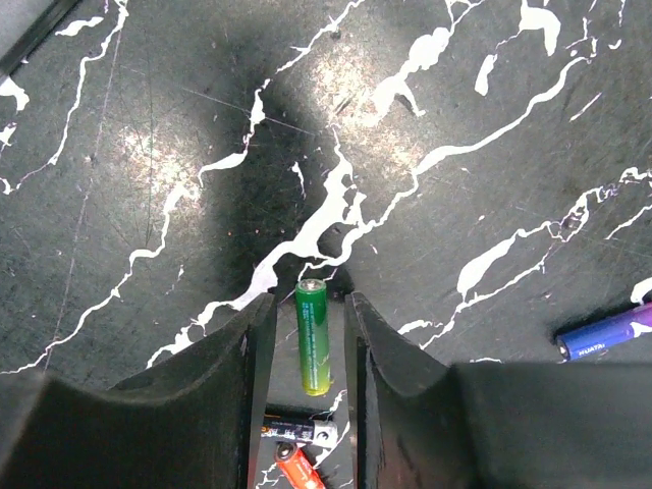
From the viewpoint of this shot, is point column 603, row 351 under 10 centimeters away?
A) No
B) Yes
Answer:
A
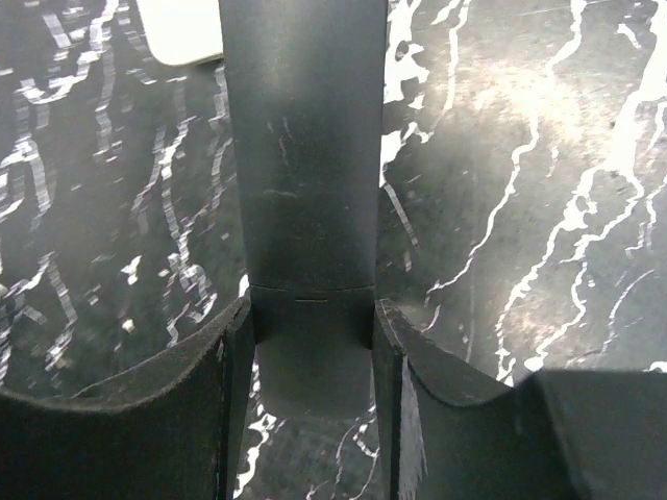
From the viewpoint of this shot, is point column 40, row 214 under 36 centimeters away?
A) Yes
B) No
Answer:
A
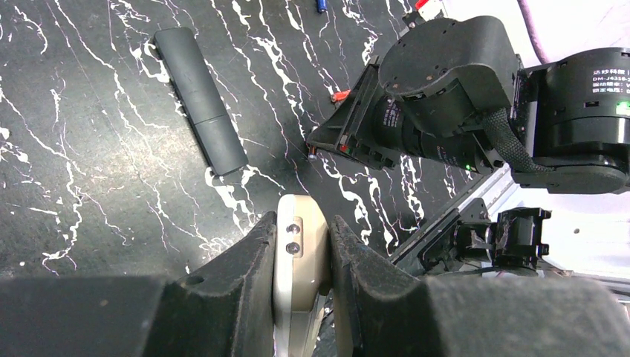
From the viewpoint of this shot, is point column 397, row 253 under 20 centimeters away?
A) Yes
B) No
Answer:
B
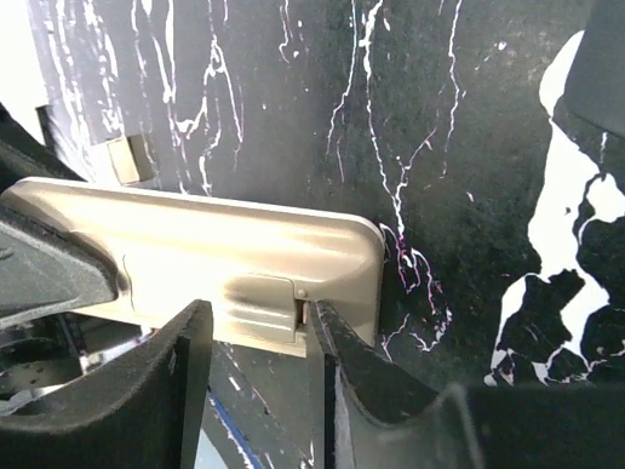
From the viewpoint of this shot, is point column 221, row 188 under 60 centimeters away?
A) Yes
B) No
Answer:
A
